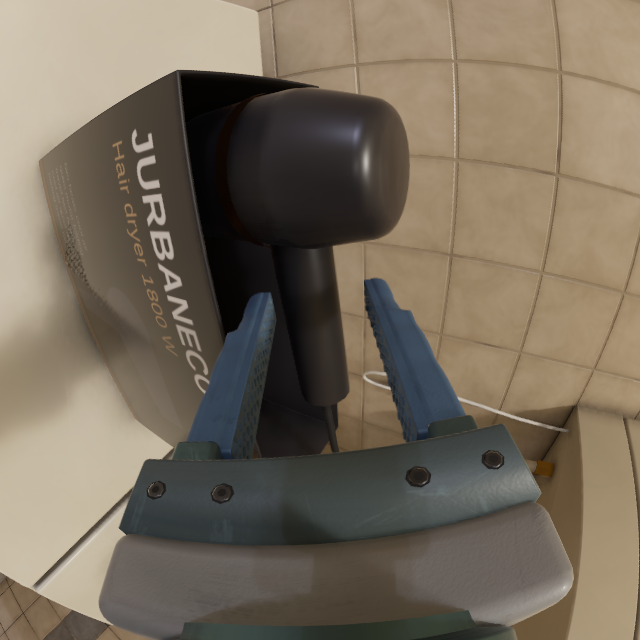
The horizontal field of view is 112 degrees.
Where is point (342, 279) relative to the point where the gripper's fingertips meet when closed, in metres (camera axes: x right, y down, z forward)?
(0.043, -0.066, 0.443)

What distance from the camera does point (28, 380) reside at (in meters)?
0.215

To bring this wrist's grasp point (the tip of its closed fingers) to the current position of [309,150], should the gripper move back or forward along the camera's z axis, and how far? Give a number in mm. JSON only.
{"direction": "back", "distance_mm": 62}

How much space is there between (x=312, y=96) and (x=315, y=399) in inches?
6.58

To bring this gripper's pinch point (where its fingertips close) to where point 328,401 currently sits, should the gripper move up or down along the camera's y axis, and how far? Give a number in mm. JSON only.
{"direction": "down", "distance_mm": 61}

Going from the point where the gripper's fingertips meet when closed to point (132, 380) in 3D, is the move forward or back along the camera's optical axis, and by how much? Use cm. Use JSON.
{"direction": "forward", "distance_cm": 9.6}

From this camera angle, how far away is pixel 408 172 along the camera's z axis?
14.3cm

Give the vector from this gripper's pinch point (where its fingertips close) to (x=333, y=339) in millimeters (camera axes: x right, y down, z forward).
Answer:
(8, 21, 16)

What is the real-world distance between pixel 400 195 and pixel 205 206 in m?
0.089

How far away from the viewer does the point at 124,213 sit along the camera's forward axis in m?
0.145

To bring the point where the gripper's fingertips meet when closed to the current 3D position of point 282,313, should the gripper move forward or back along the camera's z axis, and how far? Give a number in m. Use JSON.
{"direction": "forward", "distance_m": 0.112}

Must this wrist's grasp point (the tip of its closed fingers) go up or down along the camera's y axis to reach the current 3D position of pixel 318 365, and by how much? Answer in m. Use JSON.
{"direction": "down", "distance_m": 0.036}

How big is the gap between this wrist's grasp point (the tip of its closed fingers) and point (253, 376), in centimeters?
6.9

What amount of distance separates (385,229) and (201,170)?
85mm

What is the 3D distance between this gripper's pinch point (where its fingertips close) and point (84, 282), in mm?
203

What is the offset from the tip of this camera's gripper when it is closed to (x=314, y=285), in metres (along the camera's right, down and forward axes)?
(-0.002, -0.007, -0.003)

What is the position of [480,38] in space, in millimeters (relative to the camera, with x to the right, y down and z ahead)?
(219, -384, 292)

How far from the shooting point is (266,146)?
110 mm

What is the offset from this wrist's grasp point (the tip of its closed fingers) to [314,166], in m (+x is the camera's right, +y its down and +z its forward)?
(-0.001, -0.044, -0.060)

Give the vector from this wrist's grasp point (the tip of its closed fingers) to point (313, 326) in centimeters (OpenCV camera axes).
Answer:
(-0.3, 1.4, 0.8)
